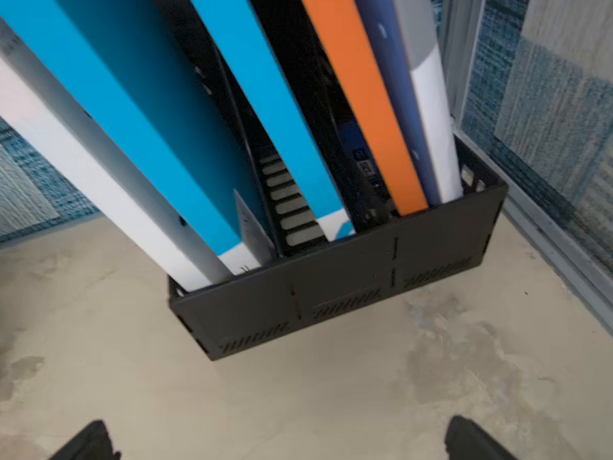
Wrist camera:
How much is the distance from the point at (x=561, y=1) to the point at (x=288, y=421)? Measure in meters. approx. 0.40 m
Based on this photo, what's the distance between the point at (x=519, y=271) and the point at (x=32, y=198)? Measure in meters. approx. 0.58 m
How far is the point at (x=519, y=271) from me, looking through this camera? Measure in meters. approx. 0.32 m
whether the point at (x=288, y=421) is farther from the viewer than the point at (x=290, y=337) no
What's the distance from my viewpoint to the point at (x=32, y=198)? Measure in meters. approx. 0.45 m
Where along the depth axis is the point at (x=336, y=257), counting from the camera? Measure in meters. approx. 0.26 m
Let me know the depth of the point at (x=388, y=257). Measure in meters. approx. 0.28 m
